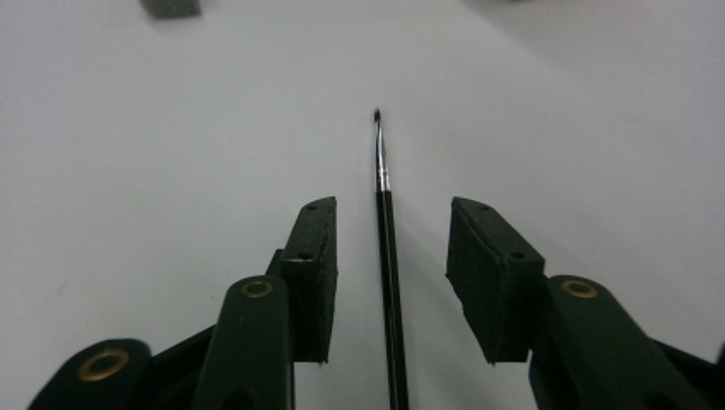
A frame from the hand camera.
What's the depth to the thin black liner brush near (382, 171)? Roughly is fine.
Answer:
14 cm
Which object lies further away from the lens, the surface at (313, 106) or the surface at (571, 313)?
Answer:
the surface at (313, 106)
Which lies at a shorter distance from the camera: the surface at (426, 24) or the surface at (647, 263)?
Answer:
the surface at (647, 263)
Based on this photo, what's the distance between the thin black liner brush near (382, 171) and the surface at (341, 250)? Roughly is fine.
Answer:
3 cm
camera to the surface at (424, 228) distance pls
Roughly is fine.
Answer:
13 cm
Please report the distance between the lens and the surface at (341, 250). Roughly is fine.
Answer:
13 cm
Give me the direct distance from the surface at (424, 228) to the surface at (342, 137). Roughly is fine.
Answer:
5 cm
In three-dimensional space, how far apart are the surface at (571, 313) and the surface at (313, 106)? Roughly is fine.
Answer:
12 cm
